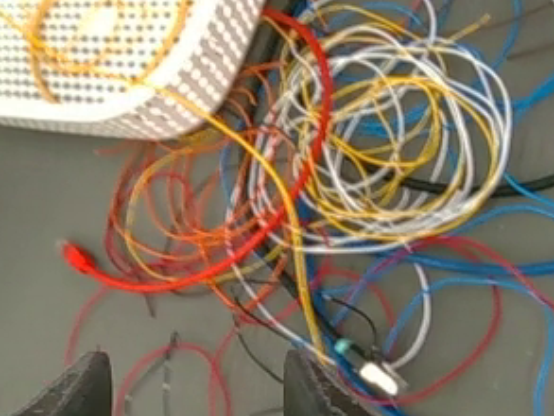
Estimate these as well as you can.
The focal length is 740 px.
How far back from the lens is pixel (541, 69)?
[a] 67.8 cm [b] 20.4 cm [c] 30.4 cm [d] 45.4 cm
[d]
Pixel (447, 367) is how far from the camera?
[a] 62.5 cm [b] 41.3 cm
[b]
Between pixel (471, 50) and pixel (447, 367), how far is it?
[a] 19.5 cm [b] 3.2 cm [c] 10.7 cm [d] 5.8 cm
[a]
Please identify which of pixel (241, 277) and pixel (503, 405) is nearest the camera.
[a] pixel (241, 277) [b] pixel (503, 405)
[b]
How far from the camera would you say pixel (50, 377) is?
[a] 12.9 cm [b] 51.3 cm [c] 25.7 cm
[b]
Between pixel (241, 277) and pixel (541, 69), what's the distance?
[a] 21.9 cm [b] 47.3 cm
[a]
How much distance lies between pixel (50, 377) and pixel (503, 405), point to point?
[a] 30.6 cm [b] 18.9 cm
[a]
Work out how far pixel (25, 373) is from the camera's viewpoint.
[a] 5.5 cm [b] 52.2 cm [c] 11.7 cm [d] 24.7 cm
[b]
